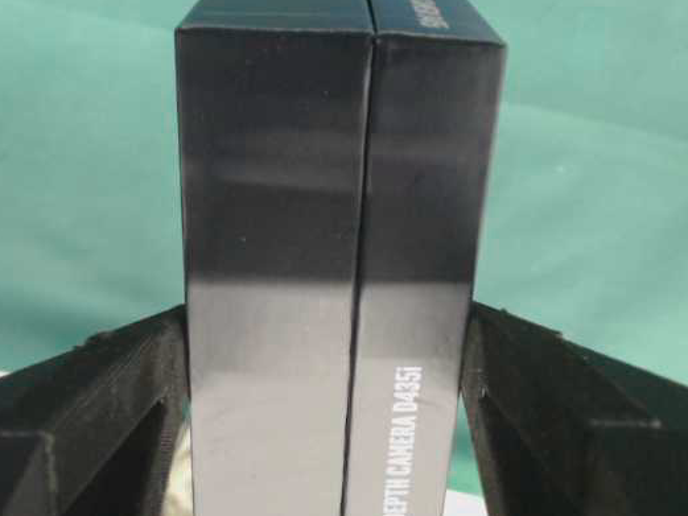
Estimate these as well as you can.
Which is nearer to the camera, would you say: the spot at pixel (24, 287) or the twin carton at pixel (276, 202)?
twin carton at pixel (276, 202)
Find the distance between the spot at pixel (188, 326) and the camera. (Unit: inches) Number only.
5.5
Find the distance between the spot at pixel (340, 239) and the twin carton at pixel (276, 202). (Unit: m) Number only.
0.011
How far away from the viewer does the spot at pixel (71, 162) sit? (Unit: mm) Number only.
494
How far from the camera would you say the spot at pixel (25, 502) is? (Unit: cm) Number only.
8.2
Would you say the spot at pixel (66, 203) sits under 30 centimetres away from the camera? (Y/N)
N
